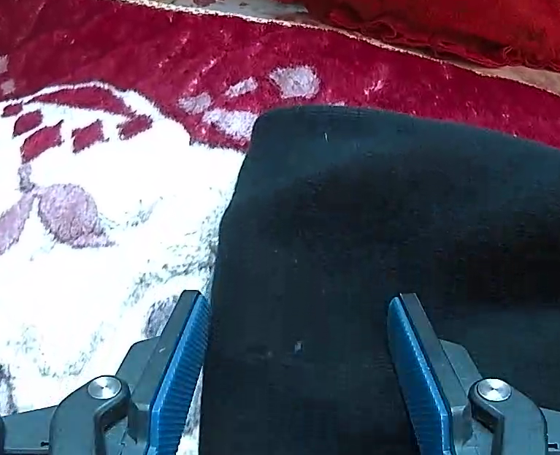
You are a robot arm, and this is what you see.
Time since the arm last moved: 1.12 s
Prompt: I want to know how far the black pants at (478, 274) is from the camera. Report lengths in centimeters.
Response: approximately 13.0cm

Prompt: Measure how far the black pants at (478, 274) and the surface at (141, 326) are from each other. Report lengths in centimeters.
Response: approximately 12.1cm

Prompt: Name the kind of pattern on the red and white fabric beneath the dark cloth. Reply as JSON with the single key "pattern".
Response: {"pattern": "floral"}

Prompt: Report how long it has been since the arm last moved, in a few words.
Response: 1.12 s

Prompt: How far does the camera sit from the surface at (336, 322) (centimeters)?
Response: approximately 13.1cm

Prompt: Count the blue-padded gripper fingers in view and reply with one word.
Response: Two

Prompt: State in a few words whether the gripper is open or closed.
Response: The gripper is open

